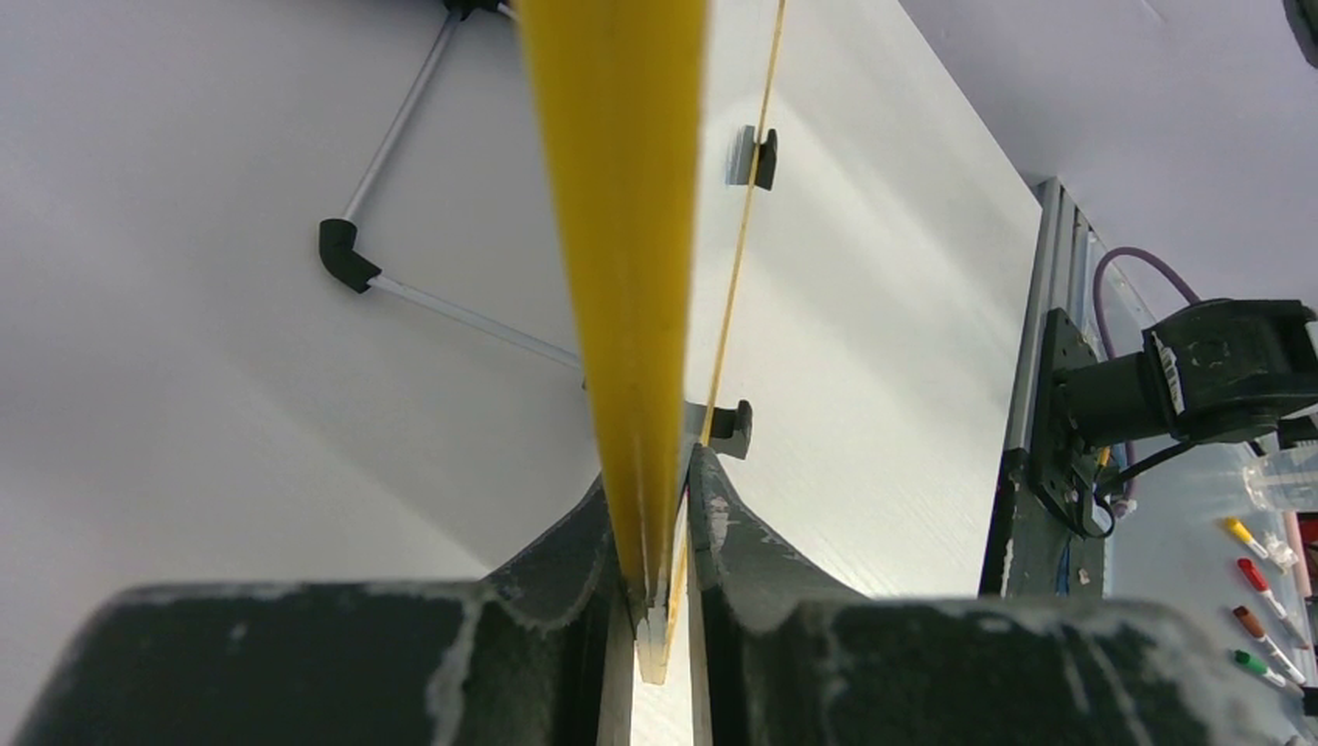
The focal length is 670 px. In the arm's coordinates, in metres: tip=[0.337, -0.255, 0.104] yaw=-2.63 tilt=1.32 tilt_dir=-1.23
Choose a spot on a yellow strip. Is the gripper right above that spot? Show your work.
Yellow strip: pixel (616, 50)
Where the gripper would land: (499, 523)
Offset right in the image ≈ -0.065 m, after correcting for the viewing angle (in raw pixels, the point is right of the landing spot)
Offset up in the image ≈ -0.006 m, after correcting for the viewing angle (in raw pixels, the point is above the landing spot)
Image right, in the arm's axes = (cos(yaw), sin(yaw)) = (cos(-2.63), sin(-2.63)) = (-0.872, -0.490)
Image up, in the arm's axes = (-sin(yaw), cos(yaw)) = (0.490, -0.872)
Move = offset right · image right + offset up · image up = -0.065 · (-0.872, -0.490) + (-0.006) · (0.490, -0.872) = (0.054, 0.037) m
Target = tip + move = (0.337, -0.255) + (0.054, 0.037) = (0.391, -0.218) m
Distance to move = √(0.054² + 0.037²) = 0.065 m
Lined up (within 0.02 m)? 0.065 ≥ 0.02, so no
